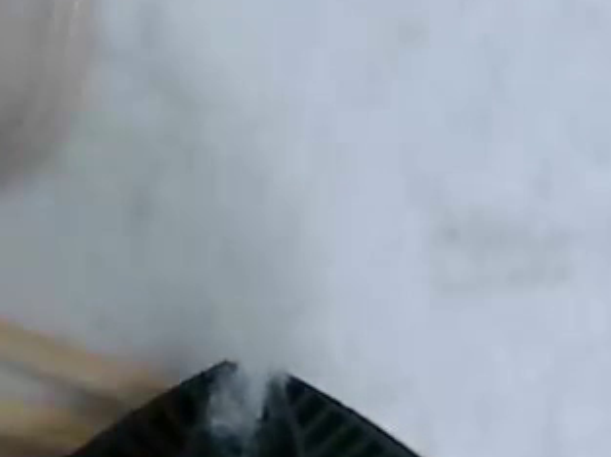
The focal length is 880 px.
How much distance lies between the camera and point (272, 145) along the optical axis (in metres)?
0.17

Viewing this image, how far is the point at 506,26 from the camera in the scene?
6.83 inches

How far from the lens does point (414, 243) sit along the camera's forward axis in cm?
17.3

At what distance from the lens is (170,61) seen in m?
0.17

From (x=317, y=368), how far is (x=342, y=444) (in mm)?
49

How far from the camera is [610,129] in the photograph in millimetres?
175

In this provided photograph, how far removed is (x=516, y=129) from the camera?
0.570 feet

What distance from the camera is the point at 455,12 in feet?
0.57

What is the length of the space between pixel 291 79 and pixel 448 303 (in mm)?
53

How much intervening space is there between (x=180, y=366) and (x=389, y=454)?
6.2 centimetres

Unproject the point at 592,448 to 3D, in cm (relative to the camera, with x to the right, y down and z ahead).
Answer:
(5.7, 4.4, 17.5)

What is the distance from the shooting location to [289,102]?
0.561 feet

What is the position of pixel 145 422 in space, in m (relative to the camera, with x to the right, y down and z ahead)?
(-0.023, 0.028, 0.127)

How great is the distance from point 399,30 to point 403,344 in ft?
0.20

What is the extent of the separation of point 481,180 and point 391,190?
0.70 inches

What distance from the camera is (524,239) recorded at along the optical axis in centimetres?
17.4

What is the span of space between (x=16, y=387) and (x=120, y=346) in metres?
0.02

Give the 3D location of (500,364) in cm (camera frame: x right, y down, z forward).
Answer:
(3.9, 2.7, 17.4)
